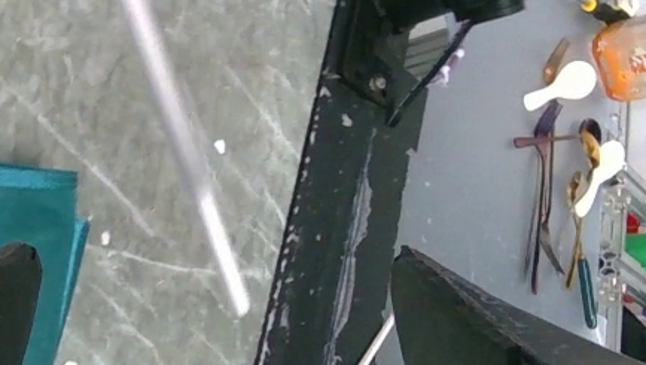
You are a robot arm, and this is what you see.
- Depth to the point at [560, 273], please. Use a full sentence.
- The range from the camera to the point at [560, 273] is 76.2 cm.
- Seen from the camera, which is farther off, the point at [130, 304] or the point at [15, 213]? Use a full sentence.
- Comparing the point at [130, 304] with the point at [15, 213], the object at greater depth is the point at [130, 304].
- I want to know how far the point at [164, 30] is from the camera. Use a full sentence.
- The range from the camera to the point at [164, 30] is 41.4 cm.
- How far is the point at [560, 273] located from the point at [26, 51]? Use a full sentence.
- The direct distance between the point at [560, 273] and the point at [26, 51] works out to 62.6 cm.
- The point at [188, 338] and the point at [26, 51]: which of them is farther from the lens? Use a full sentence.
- Of the point at [188, 338] and the point at [26, 51], the one farther from the camera is the point at [188, 338].
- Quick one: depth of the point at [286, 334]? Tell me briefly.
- The point at [286, 334] sits 46.2 cm from the camera.
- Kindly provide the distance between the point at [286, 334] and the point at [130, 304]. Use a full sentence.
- As the crow flies, the point at [286, 334] to the point at [130, 304] is 12.9 cm.
